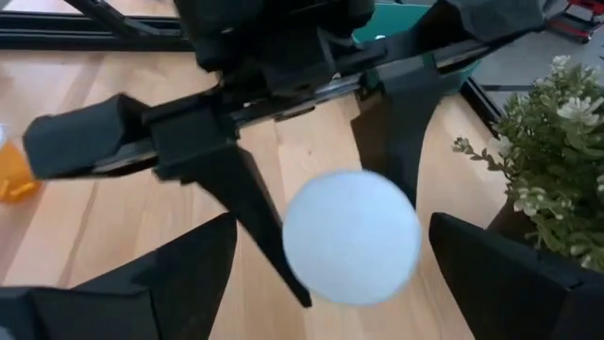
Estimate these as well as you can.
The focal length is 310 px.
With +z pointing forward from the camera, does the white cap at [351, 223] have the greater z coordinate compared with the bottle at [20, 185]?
No.
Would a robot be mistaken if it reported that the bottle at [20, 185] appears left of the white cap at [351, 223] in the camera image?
No.
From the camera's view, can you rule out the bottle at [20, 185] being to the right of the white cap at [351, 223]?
Yes.
